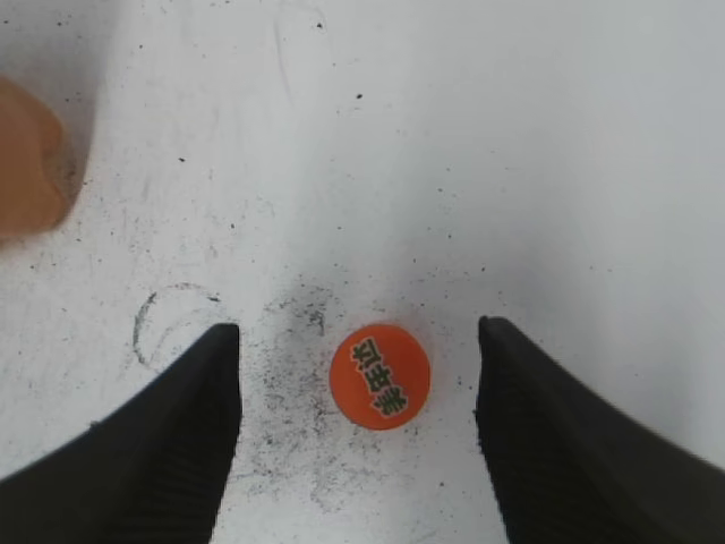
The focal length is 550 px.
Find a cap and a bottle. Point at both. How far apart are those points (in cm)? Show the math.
Cap: pixel (380, 377), depth: about 15.4 cm
Bottle: pixel (28, 170), depth: about 15.5 cm
Offset in the image plane: about 11.3 cm
Depth offset = 15.5 - 15.4 = 0.1 cm
Total distance = sqrt(offset in the image plane^2 + depth offset^2) = sqrt(11.3^2 + 0.1^2) = 11.3 cm
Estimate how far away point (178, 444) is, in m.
0.084
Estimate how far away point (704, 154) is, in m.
0.166
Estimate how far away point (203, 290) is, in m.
0.174
